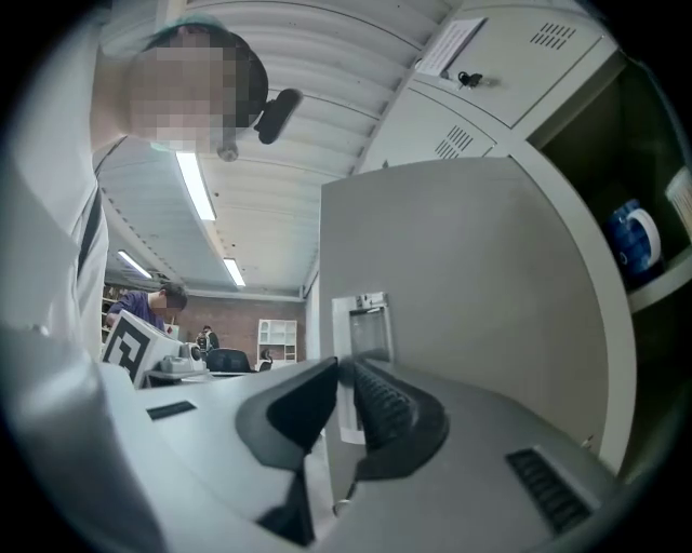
Pick the farther one: point x=292, y=174 or the point near x=368, y=323.
Answer:
Point x=292, y=174 is further.
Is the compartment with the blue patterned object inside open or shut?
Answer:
It is open.
Is point x=210, y=188 or is point x=376, y=324 the farther one from the camera?
Answer:
That's point x=210, y=188.
the depth at point x=263, y=179 (feet)? A rough figure will do.
Answer:
Point x=263, y=179 sits about 5 feet away.
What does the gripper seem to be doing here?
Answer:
Moving a locker door by its handle
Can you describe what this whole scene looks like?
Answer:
It's a fisheye view from a gripper in a room with a ribbed white ceiling and strip lights, with grey metal lockers on the right. A person with a blurred face leans in at the upper left, and other people, a dark chair and white shelves are visible in the background.
Estimate depth: point x=267, y=313. (in feet) A rough figure will do.
Answer:
Close to 14 feet.
